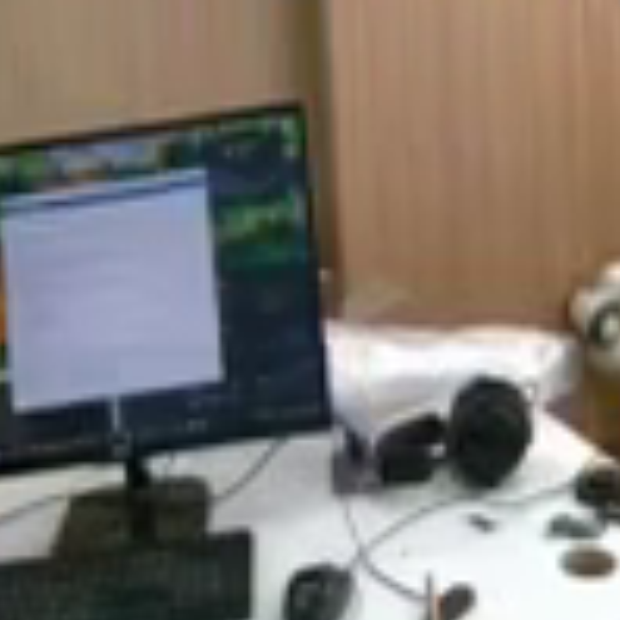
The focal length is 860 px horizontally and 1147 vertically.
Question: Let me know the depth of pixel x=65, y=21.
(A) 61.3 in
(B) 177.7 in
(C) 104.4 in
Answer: (C)

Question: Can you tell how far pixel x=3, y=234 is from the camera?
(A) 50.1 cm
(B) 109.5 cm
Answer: (B)

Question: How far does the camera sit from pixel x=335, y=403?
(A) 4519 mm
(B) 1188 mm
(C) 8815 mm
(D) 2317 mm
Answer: (B)

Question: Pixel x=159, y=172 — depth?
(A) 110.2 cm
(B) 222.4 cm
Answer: (A)

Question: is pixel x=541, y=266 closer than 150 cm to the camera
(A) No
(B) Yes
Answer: (A)

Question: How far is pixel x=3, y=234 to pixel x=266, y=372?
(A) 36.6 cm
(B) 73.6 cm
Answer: (A)

